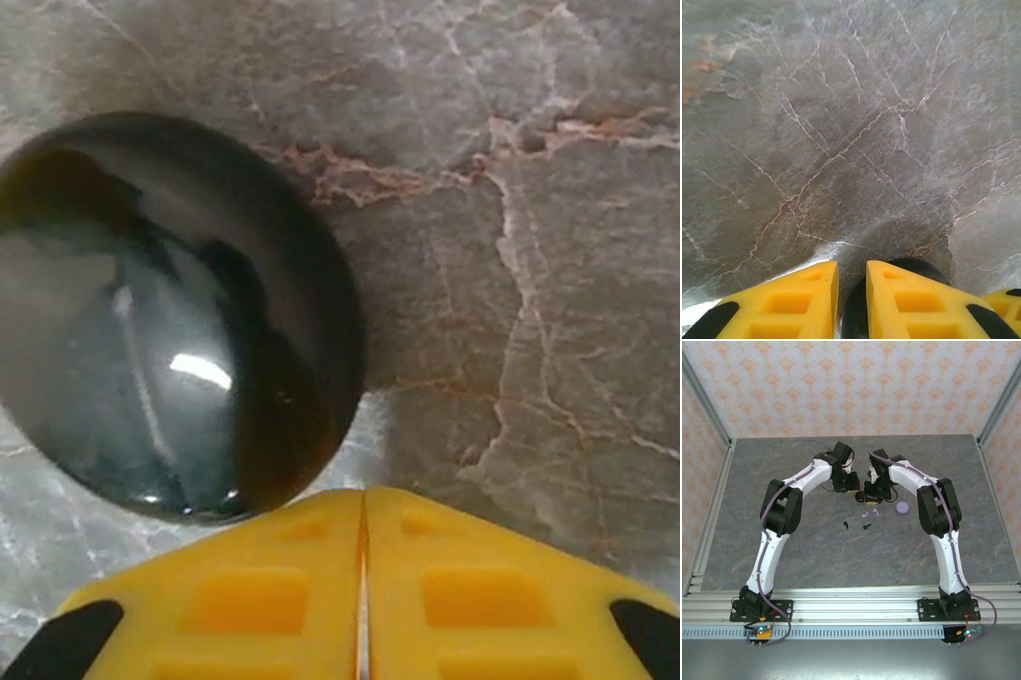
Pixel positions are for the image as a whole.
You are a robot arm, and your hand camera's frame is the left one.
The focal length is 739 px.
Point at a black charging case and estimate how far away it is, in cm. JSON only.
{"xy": [158, 315], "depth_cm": 7.2}
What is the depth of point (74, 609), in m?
0.062
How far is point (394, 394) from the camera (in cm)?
9.0
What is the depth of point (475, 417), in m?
0.087
